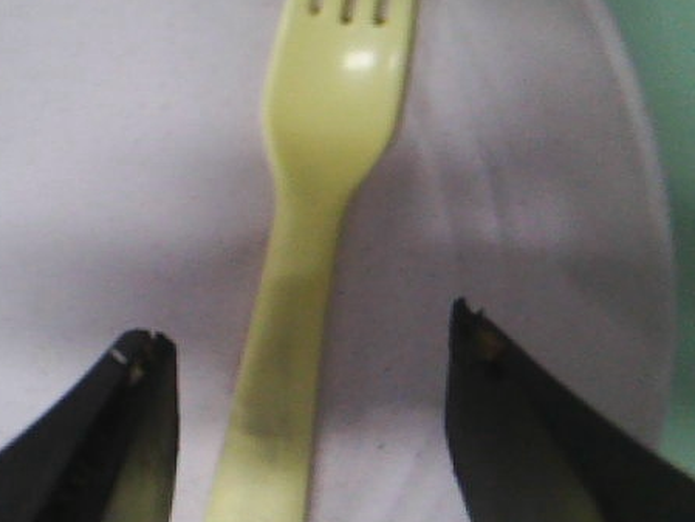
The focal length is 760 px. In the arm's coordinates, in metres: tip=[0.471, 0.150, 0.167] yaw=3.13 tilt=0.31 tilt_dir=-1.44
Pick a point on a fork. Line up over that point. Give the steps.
Fork: pixel (335, 89)
Where the gripper would land: (319, 324)
Gap right in the picture ~ 0.004 m
Gap up in the picture ~ 0.046 m
Picture right, in the arm's axes = (cos(yaw), sin(yaw)) = (cos(3.13), sin(3.13)) = (-1.000, 0.012)
Picture up, in the arm's axes = (-sin(yaw), cos(yaw)) = (-0.012, -1.000)
Move = gap right * picture right + gap up * picture up = 0.004 * (-1.000, 0.012) + 0.046 * (-0.012, -1.000) = (-0.005, -0.046) m
Goal = tip + move = (0.471, 0.150) + (-0.005, -0.046) = (0.466, 0.104) m
Distance to move = sqrt((-0.005)**2 + (-0.046)**2) = 0.046 m
Lined up before the move (within 0.02 m)? 0.046 >= 0.02, so no
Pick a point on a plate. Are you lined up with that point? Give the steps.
Plate: pixel (39, 182)
Where the gripper would land: (319, 324)
Gap right in the picture ~ -0.056 m
Gap up in the picture ~ 0.029 m
Picture right, in the arm's axes = (cos(yaw), sin(yaw)) = (cos(3.13), sin(3.13)) = (-1.000, 0.012)
Picture up, in the arm's axes = (-sin(yaw), cos(yaw)) = (-0.012, -1.000)
Move = gap right * picture right + gap up * picture up = -0.056 * (-1.000, 0.012) + 0.029 * (-0.012, -1.000) = (0.056, -0.030) m
Goal = tip + move = (0.471, 0.150) + (0.056, -0.030) = (0.527, 0.120) m
Distance to move = sqrt(0.056**2 + (-0.030)**2) = 0.064 m
Lined up (within 0.02 m)? 0.064 >= 0.02, so no
